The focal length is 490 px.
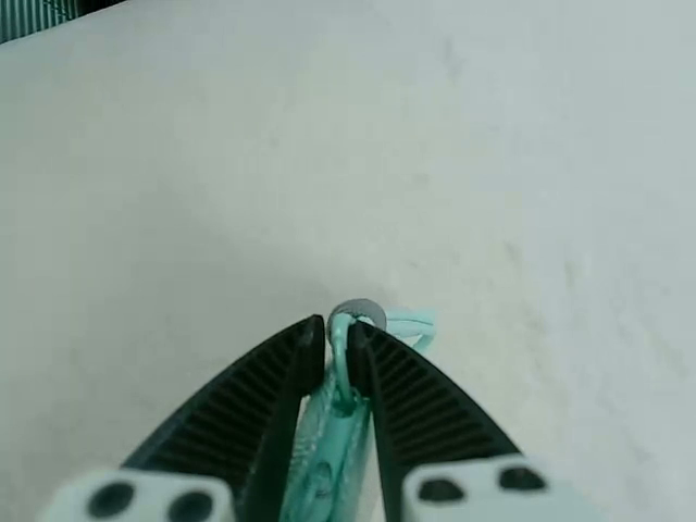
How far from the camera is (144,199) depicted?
1.053 ft

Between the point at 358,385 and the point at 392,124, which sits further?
the point at 392,124

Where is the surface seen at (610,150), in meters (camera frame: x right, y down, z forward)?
(0.139, -0.061, 0.271)

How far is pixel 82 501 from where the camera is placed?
0.069 meters

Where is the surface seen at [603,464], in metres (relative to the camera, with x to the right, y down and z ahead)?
(0.131, 0.109, 0.263)

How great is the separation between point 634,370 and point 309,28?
274 mm

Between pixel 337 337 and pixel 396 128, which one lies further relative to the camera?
pixel 396 128

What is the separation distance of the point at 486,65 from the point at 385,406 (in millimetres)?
244

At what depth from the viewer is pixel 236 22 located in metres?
0.317

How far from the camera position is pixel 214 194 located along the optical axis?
12.30 inches

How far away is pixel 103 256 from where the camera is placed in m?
0.323

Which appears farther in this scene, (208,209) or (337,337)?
(208,209)

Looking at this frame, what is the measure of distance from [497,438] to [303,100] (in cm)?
26.2

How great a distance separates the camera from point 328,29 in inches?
12.02

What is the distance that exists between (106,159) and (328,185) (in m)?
0.154

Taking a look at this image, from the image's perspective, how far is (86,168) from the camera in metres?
0.330

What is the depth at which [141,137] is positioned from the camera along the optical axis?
0.324 m
